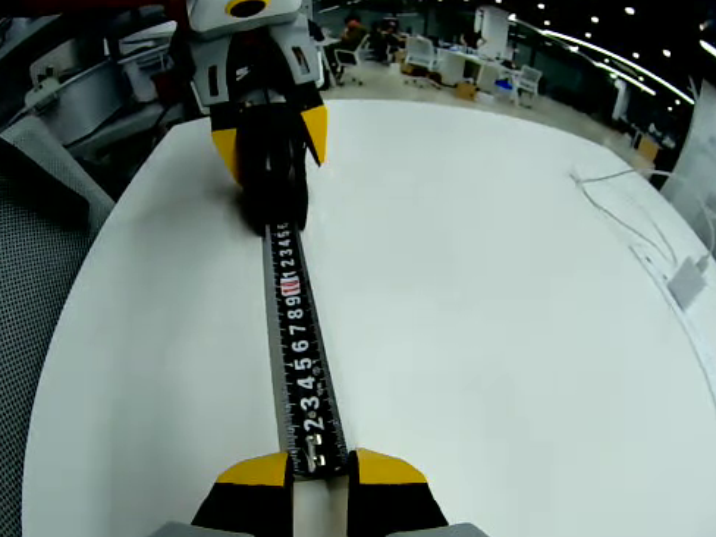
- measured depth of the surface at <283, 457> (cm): 9
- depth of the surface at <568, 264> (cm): 23
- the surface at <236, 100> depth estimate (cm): 21
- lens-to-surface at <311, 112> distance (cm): 22
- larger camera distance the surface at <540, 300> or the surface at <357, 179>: surface at <357, 179>
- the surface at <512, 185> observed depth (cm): 32
